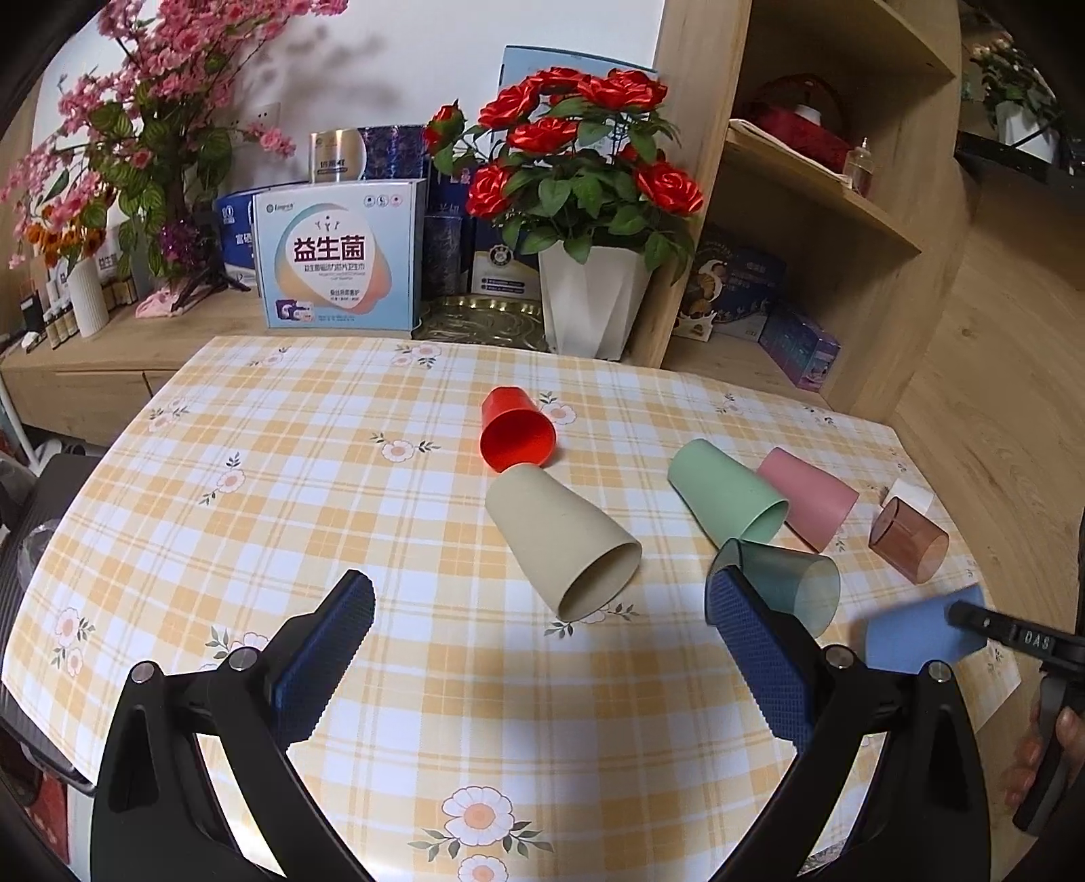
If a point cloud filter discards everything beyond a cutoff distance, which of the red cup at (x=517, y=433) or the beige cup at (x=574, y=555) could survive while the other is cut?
the beige cup
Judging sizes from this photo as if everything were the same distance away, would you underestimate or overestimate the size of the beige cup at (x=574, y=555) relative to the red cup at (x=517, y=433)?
overestimate
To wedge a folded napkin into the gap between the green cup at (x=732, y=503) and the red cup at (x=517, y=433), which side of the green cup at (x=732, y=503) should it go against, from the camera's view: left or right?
left
